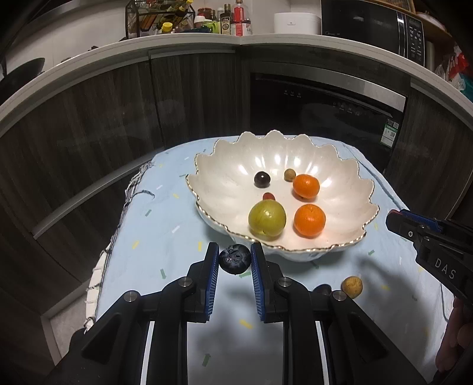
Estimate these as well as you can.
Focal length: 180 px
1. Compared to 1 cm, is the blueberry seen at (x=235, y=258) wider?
Yep.
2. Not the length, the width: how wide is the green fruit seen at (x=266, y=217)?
It measures about 4.7 cm.
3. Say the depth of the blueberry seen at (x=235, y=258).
It's roughly 10.8 cm from the lens.
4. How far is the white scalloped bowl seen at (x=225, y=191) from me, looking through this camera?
Its depth is about 29.9 cm.
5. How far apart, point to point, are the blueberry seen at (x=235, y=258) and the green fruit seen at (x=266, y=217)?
Approximately 11.0 cm.
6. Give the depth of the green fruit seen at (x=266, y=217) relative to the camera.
Estimated at 21.0 cm.
